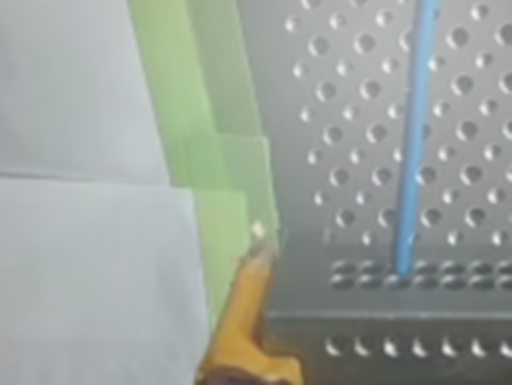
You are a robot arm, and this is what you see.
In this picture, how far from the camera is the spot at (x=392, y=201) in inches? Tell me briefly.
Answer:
15.9 inches from the camera.
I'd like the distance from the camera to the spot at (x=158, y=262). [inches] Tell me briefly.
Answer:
Close to 18.3 inches.
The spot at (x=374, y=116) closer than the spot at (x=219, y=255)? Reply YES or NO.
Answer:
YES
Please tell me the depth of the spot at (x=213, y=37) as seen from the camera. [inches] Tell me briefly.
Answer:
15.9 inches, roughly.
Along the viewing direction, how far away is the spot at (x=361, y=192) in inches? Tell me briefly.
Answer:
I'd say 16.1 inches.
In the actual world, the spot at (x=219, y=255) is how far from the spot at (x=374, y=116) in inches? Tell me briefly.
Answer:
Around 4.3 inches.
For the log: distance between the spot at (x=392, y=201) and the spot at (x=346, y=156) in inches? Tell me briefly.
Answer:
My estimate is 1.1 inches.
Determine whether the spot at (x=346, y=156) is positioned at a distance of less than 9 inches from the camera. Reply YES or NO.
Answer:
NO
